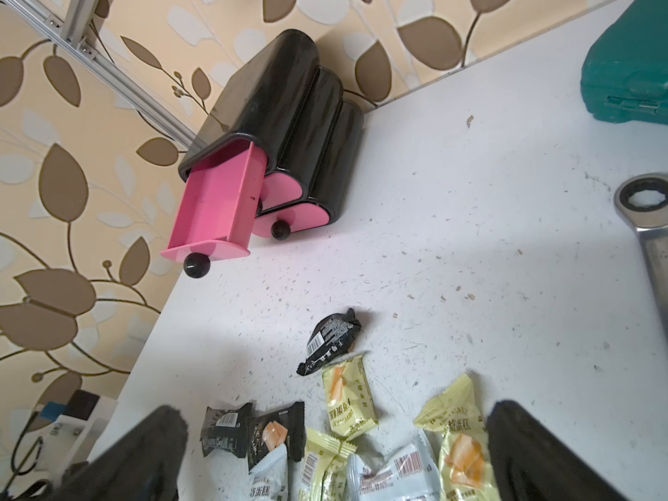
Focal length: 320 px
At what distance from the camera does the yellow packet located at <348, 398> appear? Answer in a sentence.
The camera sees the yellow packet located at <348, 398> at a depth of 11.7 inches.
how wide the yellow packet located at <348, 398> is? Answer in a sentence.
In reality, the yellow packet located at <348, 398> is 1.8 inches wide.
